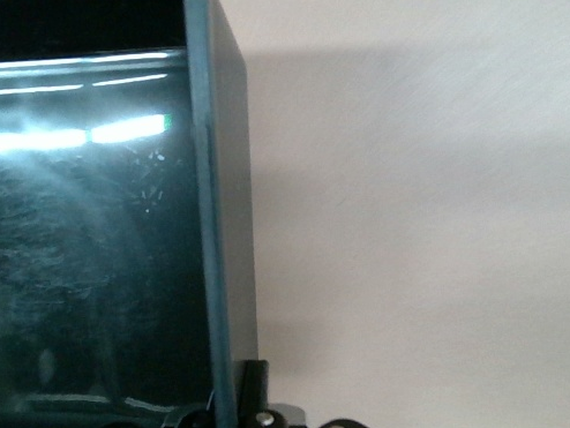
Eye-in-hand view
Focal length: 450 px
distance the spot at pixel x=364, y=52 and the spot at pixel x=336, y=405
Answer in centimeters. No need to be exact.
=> About 18 cm.
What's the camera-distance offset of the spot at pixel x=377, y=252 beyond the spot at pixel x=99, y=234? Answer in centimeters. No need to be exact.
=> by 3 cm
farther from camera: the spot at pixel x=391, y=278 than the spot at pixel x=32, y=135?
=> Yes.
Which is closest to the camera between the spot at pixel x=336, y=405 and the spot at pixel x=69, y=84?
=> The spot at pixel x=69, y=84 is closest.
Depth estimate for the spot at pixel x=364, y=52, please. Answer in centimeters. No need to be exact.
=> About 21 cm.
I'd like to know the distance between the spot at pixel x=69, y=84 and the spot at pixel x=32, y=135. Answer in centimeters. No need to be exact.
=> Just about 3 cm.
